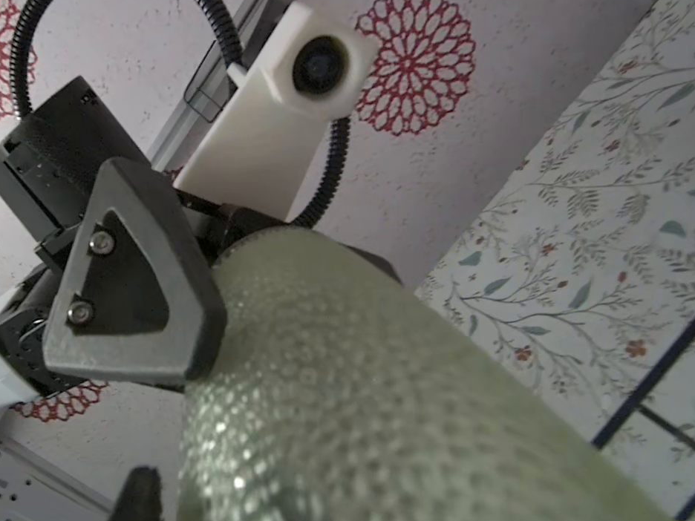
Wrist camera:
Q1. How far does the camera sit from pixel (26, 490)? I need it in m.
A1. 0.400 m

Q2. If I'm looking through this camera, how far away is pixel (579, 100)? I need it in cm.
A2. 64.8 cm

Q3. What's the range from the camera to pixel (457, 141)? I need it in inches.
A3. 28.3 in

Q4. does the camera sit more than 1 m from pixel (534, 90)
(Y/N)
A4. N

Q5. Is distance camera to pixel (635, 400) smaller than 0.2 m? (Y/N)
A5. N

